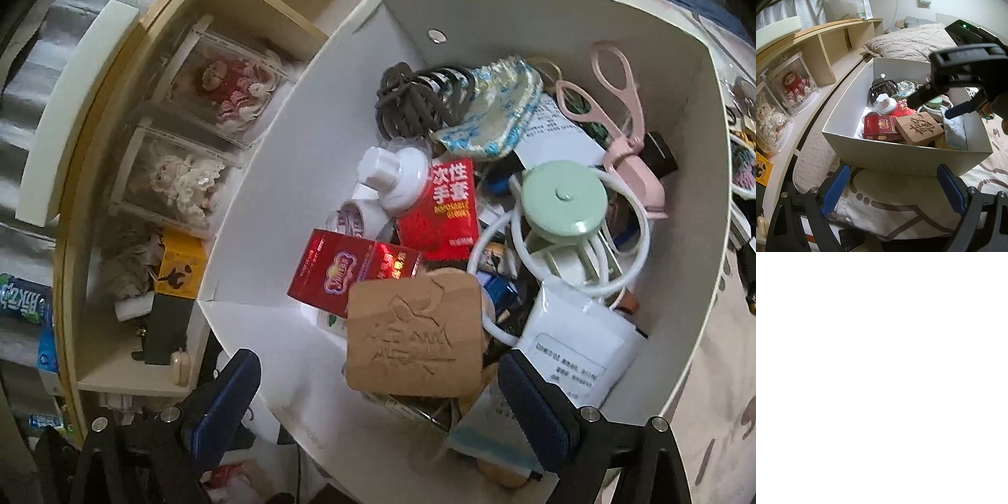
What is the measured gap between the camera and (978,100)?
0.130m

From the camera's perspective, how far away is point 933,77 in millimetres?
86

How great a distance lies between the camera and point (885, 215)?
161 mm

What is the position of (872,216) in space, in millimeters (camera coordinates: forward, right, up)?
(163, -19, -156)

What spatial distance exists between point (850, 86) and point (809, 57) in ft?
1.173

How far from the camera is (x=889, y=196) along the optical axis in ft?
0.602

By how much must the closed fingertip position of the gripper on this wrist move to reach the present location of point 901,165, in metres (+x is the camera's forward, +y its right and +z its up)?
(0.053, 0.020, -0.020)

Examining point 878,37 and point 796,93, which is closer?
point 796,93

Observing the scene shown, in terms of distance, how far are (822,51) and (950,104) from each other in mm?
484

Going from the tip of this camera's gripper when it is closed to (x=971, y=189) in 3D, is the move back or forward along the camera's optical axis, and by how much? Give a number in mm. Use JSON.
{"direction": "back", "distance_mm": 70}

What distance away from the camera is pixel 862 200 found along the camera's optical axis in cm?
18.1

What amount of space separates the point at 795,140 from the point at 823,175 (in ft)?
0.533

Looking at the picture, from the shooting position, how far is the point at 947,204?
0.519 feet

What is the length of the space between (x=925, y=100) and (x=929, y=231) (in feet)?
0.700

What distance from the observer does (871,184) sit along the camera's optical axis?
202 mm

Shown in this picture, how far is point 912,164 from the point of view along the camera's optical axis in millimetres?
171

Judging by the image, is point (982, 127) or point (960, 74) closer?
point (960, 74)

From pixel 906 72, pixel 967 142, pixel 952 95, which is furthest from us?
pixel 906 72

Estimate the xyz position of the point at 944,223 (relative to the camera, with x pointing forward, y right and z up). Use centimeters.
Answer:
(13.6, 10.8, -17.3)

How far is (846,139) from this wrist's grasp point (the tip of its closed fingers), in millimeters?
65

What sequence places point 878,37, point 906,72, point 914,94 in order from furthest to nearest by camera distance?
1. point 878,37
2. point 906,72
3. point 914,94

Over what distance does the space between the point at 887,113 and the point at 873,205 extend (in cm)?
20.0

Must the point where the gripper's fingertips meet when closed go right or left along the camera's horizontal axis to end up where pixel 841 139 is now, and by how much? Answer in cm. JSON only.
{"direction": "left", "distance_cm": 6.5}

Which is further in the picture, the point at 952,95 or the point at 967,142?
the point at 952,95

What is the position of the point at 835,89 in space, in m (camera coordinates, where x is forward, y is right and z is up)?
(0.505, -0.217, 0.170)

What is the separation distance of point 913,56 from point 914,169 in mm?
554

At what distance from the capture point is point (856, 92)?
0.868 feet
